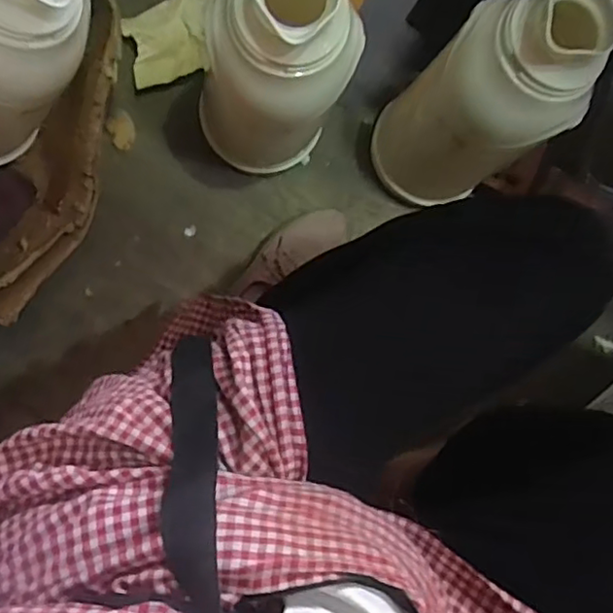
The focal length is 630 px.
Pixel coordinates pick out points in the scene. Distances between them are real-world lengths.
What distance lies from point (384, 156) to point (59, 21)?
1.497ft

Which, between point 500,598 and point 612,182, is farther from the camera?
point 612,182

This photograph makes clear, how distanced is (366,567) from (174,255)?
0.573 meters

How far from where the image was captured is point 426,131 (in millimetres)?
754

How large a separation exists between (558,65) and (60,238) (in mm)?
542

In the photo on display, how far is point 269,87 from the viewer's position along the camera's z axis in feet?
1.904

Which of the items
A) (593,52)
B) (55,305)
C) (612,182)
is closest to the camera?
(593,52)

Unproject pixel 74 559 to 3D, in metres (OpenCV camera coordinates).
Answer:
(-0.131, 0.142, 0.351)

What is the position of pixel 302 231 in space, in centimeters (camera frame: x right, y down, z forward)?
(-0.5, -9.8, 81.7)

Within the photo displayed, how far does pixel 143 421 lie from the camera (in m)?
0.406

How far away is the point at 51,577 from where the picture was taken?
349 millimetres

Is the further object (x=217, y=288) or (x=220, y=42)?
(x=217, y=288)

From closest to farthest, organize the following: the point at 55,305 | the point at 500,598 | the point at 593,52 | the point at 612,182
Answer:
the point at 500,598, the point at 593,52, the point at 55,305, the point at 612,182

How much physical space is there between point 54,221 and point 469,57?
48.8cm

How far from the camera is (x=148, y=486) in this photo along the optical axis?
385 millimetres

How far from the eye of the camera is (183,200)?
833mm

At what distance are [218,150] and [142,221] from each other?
0.137 meters

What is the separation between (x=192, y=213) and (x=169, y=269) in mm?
81

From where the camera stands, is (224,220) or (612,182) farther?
(612,182)

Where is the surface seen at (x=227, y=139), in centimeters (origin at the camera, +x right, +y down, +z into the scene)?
(-10.1, -21.4, 80.0)

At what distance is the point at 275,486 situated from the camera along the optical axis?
0.389 meters

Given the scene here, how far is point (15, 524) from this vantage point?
1.272ft

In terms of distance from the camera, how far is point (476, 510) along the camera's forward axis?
72.1 centimetres
